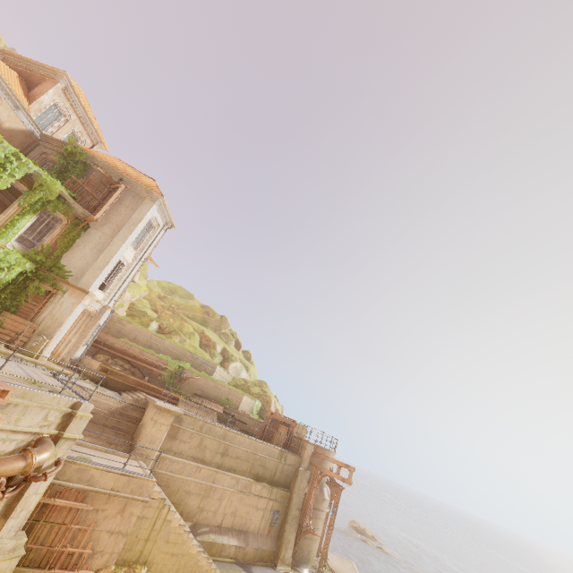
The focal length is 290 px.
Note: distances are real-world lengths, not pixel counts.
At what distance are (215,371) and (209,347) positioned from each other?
303 inches

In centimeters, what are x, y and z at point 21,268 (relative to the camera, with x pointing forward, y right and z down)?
(1631, -1506, -105)

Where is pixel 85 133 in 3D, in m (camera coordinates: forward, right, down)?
(23.34, -16.38, -12.44)

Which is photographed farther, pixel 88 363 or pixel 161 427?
pixel 88 363

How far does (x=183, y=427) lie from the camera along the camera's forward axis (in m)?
15.5

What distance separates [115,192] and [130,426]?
50.1 ft

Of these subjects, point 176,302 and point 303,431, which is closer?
point 303,431

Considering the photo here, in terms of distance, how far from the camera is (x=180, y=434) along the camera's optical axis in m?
15.5

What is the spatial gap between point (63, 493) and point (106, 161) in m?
19.7

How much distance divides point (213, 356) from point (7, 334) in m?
19.4

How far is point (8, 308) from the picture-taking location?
52.7 feet

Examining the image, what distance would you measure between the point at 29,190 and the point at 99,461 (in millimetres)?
15377

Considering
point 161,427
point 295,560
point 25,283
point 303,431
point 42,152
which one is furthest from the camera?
point 303,431

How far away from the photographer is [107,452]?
42.1ft

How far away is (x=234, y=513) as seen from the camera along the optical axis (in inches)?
651

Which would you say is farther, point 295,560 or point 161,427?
point 295,560

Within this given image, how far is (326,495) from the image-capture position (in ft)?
68.7

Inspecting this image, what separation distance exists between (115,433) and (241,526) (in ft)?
30.7

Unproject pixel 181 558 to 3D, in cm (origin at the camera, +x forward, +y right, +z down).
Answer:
(1221, -448, 1158)

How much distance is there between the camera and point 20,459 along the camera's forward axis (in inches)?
316

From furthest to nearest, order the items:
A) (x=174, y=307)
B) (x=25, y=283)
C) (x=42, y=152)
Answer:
(x=174, y=307) > (x=42, y=152) > (x=25, y=283)

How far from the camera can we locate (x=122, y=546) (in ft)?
36.0

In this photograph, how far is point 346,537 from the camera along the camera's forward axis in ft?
124
